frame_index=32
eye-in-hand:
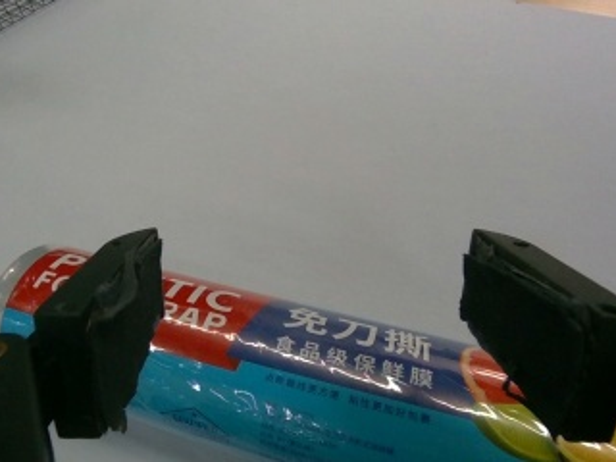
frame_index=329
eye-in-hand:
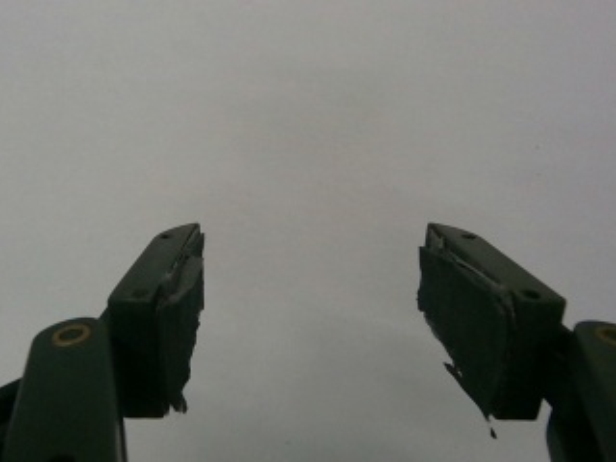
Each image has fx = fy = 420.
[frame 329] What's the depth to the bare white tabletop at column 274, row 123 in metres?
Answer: 0.19m
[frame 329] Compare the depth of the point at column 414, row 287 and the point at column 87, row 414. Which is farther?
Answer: the point at column 414, row 287
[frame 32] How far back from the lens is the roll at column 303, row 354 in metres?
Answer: 0.14m
